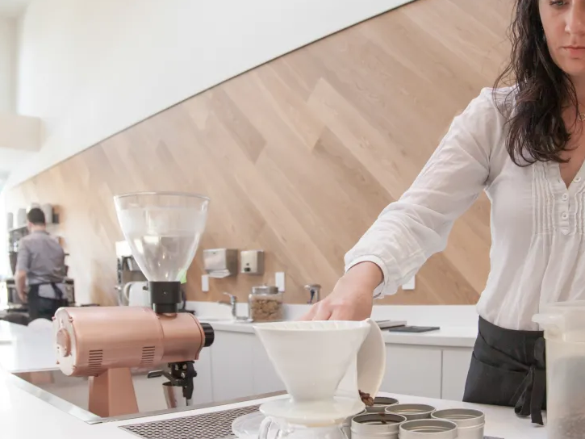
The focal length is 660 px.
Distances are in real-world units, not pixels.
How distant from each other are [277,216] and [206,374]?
1050mm

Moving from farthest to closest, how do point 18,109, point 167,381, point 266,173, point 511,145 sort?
1. point 18,109
2. point 266,173
3. point 167,381
4. point 511,145

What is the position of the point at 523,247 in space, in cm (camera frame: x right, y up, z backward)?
(44, -5, -124)

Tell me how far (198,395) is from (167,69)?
2.85 metres

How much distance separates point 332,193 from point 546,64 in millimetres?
2499

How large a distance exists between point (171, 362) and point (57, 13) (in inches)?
305

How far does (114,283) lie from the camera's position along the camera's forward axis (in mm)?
6431

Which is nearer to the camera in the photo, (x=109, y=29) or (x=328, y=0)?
(x=328, y=0)

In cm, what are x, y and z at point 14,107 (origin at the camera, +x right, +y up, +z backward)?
(-426, 171, -1007)

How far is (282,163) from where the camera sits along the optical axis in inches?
163

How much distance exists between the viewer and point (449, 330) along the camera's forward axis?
2835 millimetres

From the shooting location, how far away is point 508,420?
116 cm

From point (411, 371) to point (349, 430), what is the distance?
1.86m

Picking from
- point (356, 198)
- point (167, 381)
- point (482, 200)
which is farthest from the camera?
point (356, 198)

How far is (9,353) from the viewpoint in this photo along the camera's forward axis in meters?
2.54

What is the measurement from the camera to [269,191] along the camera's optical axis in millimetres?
4238

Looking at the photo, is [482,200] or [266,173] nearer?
[482,200]

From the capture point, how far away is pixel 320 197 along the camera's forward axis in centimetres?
382

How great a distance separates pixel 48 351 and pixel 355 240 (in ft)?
5.47

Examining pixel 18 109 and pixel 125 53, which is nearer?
pixel 125 53

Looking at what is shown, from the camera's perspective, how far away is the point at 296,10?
13.2ft

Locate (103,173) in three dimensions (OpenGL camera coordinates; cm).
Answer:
(-188, 46, -657)

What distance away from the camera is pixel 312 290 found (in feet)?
12.1
